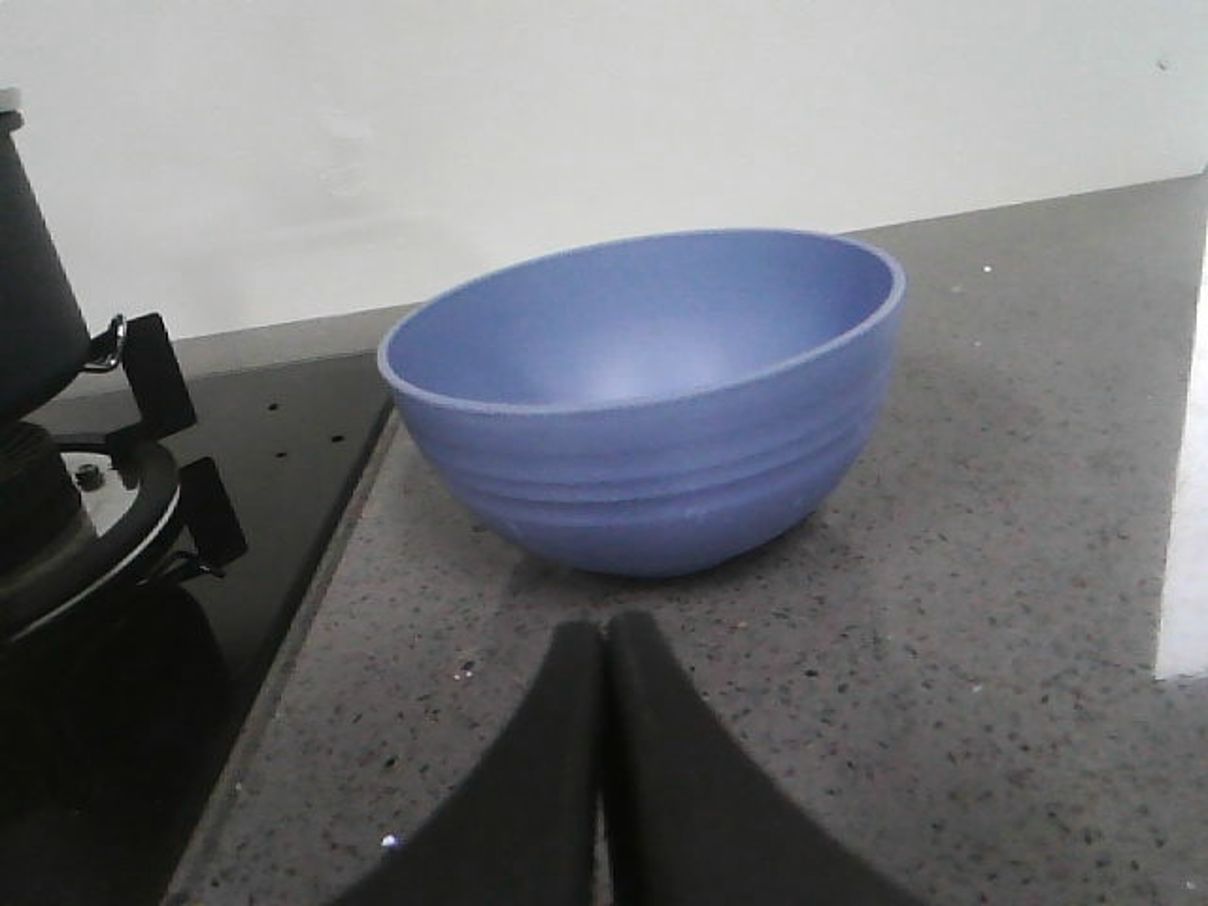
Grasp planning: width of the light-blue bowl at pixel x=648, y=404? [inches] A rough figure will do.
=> 5
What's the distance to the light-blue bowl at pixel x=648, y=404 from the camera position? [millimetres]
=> 199
